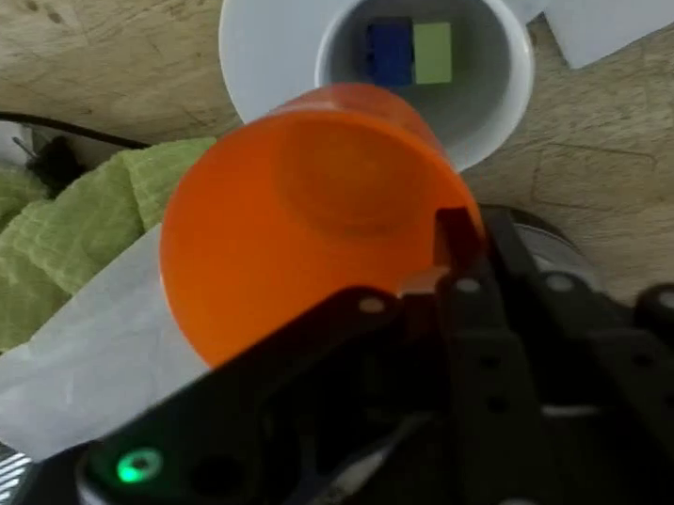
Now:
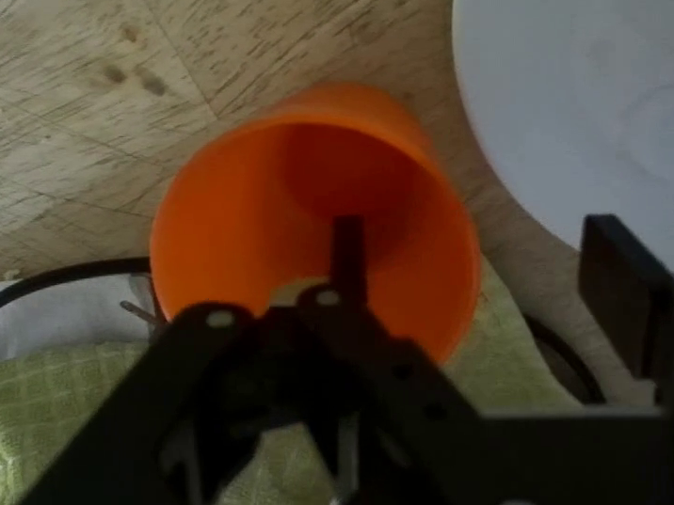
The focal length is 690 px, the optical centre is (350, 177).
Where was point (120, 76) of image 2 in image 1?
[35, 7]
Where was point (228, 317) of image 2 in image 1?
on the gripper
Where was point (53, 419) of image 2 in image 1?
out of view
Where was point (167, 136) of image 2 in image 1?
[57, 47]
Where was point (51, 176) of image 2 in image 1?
out of view
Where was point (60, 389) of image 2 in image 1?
out of view
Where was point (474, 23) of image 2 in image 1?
[233, 23]
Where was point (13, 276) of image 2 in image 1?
out of view
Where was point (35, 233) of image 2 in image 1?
out of view
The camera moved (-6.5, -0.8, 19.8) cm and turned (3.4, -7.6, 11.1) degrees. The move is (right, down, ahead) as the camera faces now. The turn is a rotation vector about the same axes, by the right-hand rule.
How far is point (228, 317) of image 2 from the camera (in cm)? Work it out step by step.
In image 1: it moves with the camera, so can't triangulate
Estimated depth ≈ 11.6 cm
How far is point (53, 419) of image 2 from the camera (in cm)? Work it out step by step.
In image 1: out of view, so can't triangulate
Estimated depth ≈ 25.0 cm
